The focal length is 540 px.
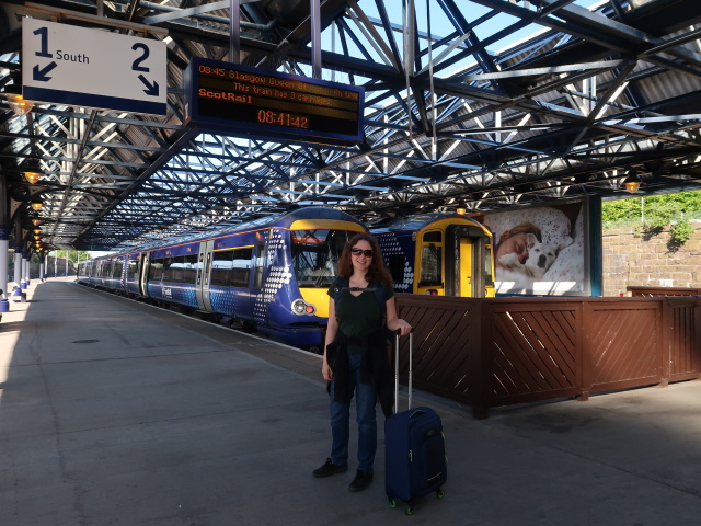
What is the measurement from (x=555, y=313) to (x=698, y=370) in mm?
3132

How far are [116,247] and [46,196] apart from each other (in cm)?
4880

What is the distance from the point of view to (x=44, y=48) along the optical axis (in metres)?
6.34

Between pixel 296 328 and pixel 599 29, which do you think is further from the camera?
pixel 296 328

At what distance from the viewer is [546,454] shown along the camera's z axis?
4586 mm

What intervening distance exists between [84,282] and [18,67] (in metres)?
56.0

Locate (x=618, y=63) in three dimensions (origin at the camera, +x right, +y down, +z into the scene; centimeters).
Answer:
(473, -353, 948)

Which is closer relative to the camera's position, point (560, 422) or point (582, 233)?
point (560, 422)

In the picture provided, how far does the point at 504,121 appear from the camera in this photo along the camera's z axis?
16938 mm

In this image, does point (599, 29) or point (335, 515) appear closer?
point (335, 515)

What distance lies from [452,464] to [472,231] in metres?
11.9

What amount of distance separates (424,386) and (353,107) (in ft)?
13.5

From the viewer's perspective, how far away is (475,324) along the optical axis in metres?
5.76

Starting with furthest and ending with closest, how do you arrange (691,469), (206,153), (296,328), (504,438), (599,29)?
(206,153)
(296,328)
(599,29)
(504,438)
(691,469)

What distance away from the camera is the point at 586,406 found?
6246mm

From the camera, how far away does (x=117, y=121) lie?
13.7 m

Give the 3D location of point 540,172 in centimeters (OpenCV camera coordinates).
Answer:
(776, -369, 2192)

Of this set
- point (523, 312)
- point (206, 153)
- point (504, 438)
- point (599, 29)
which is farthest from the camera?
point (206, 153)

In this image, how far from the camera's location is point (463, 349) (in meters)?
5.98

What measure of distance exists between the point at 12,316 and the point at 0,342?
7.62 m

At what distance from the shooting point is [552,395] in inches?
246

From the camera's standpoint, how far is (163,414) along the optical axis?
5840mm

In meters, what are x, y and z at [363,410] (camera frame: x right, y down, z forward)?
(0.09, 1.05, 3.84)
